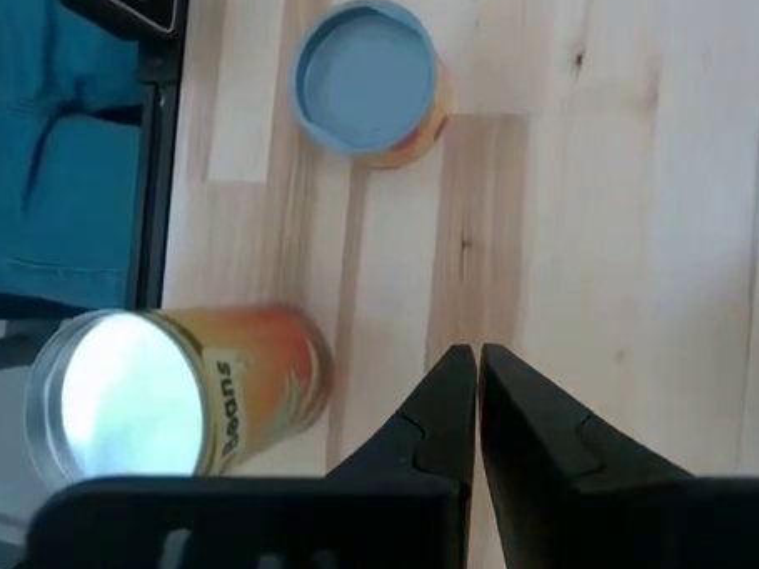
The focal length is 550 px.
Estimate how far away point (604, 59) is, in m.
0.235
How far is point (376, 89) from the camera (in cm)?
22.8
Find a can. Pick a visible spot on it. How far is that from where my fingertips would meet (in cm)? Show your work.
Where the fingertips would meet: pixel (480, 371), depth ≈ 10.9 cm
Can: pixel (170, 389), depth ≈ 16.8 cm
Ahead = object depth − fingertip depth = 16.8 − 10.9 = 5.9 cm
Right of the fingertips ≈ -9.0 cm
Down from the fingertips ≈ 1.6 cm
Distance = √(ahead² + right² + down²) = √(5.9² + (-9.0)² + 1.6²) = 10.9 cm
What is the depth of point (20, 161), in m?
0.479
